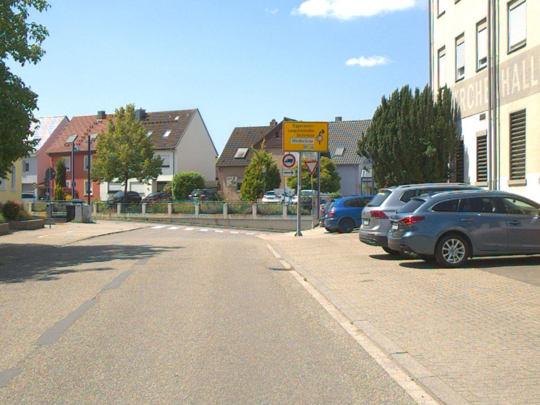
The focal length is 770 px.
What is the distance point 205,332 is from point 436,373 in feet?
9.74

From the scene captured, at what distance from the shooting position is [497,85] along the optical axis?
2526 centimetres

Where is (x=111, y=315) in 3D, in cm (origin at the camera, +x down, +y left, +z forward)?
(139, 204, 988)

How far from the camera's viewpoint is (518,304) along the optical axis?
10.4 meters

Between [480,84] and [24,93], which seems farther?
[480,84]

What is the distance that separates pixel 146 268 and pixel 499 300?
8.06 m

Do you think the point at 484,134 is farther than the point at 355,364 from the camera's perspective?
Yes

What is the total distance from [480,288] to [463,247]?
11.3ft

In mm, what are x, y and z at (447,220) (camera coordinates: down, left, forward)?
(339, -3593, 15570)

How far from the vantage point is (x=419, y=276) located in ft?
46.4

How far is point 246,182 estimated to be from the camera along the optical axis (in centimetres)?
7840

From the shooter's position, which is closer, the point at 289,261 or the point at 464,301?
the point at 464,301

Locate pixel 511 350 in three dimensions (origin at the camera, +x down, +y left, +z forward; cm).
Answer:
(137, -235, 748)

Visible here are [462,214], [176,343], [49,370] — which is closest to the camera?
[49,370]

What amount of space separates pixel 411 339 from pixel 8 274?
11051 mm

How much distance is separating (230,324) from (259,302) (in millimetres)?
1882

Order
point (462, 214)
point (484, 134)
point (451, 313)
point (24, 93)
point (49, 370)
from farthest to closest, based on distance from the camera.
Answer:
point (484, 134)
point (24, 93)
point (462, 214)
point (451, 313)
point (49, 370)

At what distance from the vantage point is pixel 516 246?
1559cm

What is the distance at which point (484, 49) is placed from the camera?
2674 cm

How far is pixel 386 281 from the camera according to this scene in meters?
13.6

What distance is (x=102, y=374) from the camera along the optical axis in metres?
6.79

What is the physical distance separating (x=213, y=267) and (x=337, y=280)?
11.8 ft

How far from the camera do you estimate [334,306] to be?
36.1ft
